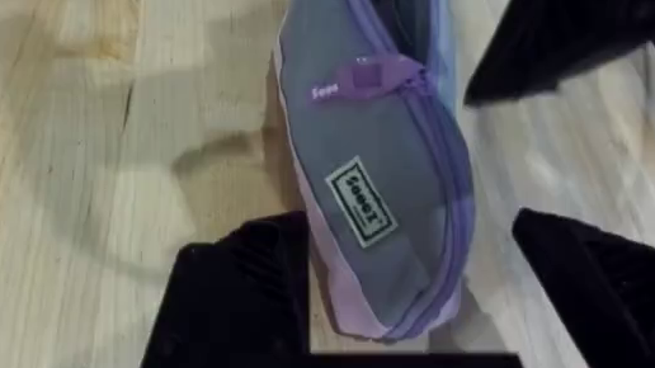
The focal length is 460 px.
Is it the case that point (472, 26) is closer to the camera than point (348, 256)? No.
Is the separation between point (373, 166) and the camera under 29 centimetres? Yes.
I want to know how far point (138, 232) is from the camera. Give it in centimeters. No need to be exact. 24
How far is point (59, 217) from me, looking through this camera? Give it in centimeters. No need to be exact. 23
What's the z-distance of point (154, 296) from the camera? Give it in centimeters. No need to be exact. 22
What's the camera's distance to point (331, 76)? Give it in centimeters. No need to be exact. 22
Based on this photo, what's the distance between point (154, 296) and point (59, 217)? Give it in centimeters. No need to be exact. 6
